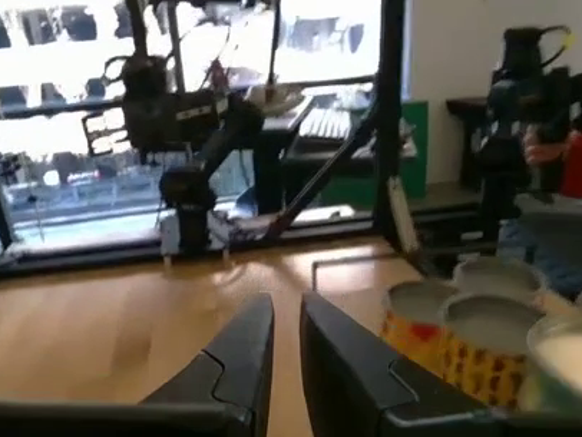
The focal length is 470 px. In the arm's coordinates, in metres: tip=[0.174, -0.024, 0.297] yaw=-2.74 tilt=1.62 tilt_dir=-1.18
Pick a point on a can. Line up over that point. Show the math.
Can: pixel (489, 321)
Going straight down, the gripper lands: below the picture
Gap right in the picture ≈ 0.132 m
Gap up in the picture ≈ 0.145 m
Picture right, in the arm's axes = (cos(yaw), sin(yaw)) = (cos(-2.74), sin(-2.74)) = (-0.920, -0.391)
Picture up, in the arm's axes = (-sin(yaw), cos(yaw)) = (0.391, -0.920)
Move = gap right × picture right + gap up × picture up = 0.132 × (-0.920, -0.391) + 0.145 × (0.391, -0.920) = (-0.065, -0.185) m
New position = tip + move = (0.174, -0.024) + (-0.065, -0.185) = (0.109, -0.209) m
Length of the move = √((-0.065)² + (-0.185)²) = 0.196 m
Already lined up (within 0.02 m)? 0.196 ≥ 0.02, so no
